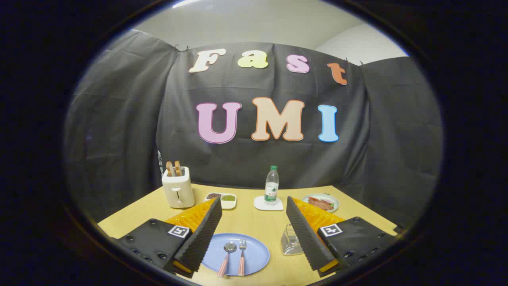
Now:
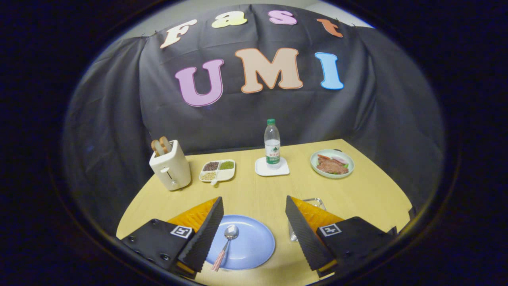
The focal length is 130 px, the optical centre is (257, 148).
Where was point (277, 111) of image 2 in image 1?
[278, 159]
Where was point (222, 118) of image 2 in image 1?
[229, 157]
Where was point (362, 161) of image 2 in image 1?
[347, 202]
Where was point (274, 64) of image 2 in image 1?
[282, 116]
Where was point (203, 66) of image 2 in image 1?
[223, 105]
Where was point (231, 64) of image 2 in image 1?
[247, 110]
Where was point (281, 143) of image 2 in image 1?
[279, 187]
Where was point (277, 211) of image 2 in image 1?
[272, 236]
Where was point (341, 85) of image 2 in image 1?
[336, 138]
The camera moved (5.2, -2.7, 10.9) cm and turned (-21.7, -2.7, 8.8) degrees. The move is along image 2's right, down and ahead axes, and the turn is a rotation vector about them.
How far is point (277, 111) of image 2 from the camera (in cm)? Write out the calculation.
Match in image 1: (278, 159)
Lens distortion: too large to triangulate
Estimated depth: about 71.9 cm
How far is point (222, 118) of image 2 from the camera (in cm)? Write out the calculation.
Match in image 1: (229, 157)
Lens distortion: too large to triangulate
Estimated depth: about 72.8 cm
